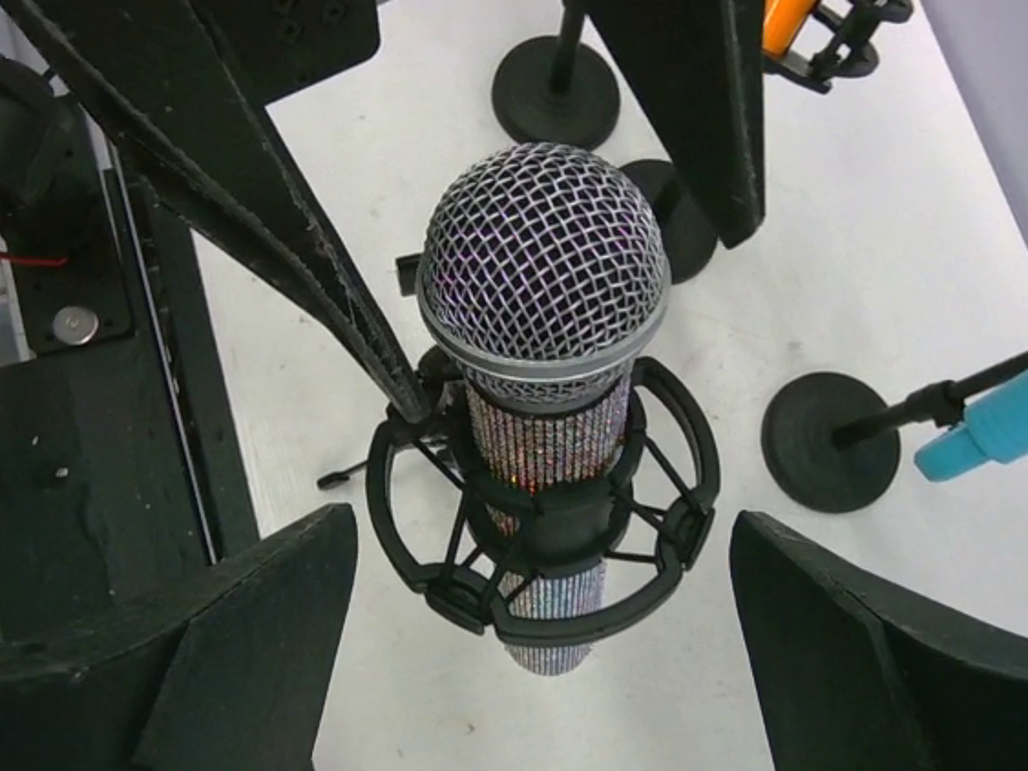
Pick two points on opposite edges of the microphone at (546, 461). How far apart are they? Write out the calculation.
True span ~ 11.3 cm
Edge pixels: (501, 638), (620, 174)
Apparent span = sqrt((620 - 501)**2 + (638 - 174)**2) = 479 px
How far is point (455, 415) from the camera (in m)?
0.186
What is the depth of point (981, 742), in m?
0.063
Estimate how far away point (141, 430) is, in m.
0.512
